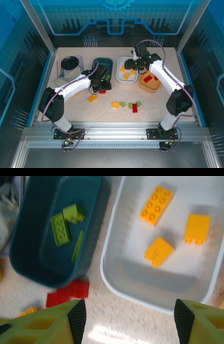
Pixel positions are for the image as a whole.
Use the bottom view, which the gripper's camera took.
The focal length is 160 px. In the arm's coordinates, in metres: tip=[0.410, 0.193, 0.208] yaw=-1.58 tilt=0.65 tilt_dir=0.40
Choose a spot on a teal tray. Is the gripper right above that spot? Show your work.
Teal tray: at (33, 254)
Where the gripper would land: (162, 281)
Offset right in the picture ≈ -0.278 m
Offset up in the picture ≈ 0.056 m
Picture right, in the arm's axes = (cos(yaw), sin(yaw)) = (cos(-1.58), sin(-1.58)) = (-0.009, -1.000)
Picture up, in the arm's axes = (-sin(yaw), cos(yaw)) = (1.000, -0.009)
Move = offset right × picture right + offset up × picture up = -0.278 × (-0.009, -1.000) + 0.056 × (1.000, -0.009) = (0.059, 0.277) m
Target = tip + move = (0.410, 0.193) + (0.059, 0.277) = (0.469, 0.470) m
Distance to move = √(0.059² + 0.277²) = 0.283 m
Lined up (within 0.02 m)? 0.283 ≥ 0.02, so no
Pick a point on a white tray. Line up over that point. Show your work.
White tray: at (216, 198)
Where the gripper would land: (162, 281)
Offset right in the picture ≈ 0.095 m
Offset up in the picture ≈ 0.136 m
Picture right, in the arm's axes = (cos(yaw), sin(yaw)) = (cos(-1.58), sin(-1.58)) = (-0.009, -1.000)
Picture up, in the arm's axes = (-sin(yaw), cos(yaw)) = (1.000, -0.009)
Move = offset right × picture right + offset up × picture up = 0.095 × (-0.009, -1.000) + 0.136 × (1.000, -0.009) = (0.135, -0.096) m
Target = tip + move = (0.410, 0.193) + (0.135, -0.096) = (0.545, 0.097) m
Distance to move = √(0.135² + (-0.096)²) = 0.166 m
Lined up before the move (within 0.02 m)? 0.166 ≥ 0.02, so no
